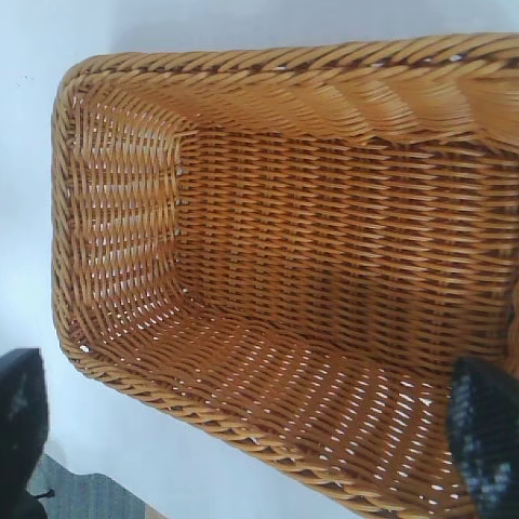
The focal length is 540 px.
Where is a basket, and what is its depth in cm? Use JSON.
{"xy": [295, 227], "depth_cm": 32.4}
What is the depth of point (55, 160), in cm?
32.9
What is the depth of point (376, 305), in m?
0.302
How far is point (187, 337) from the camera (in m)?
0.354
